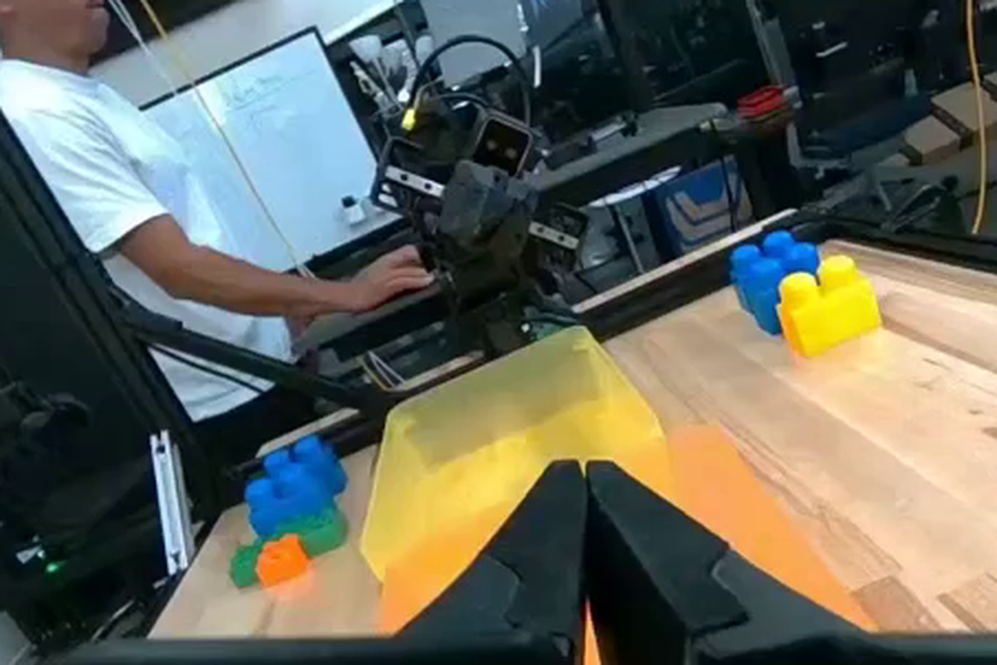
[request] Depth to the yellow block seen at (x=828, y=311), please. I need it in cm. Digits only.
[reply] 53.1
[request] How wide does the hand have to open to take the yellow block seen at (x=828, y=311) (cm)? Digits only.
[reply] 6.9
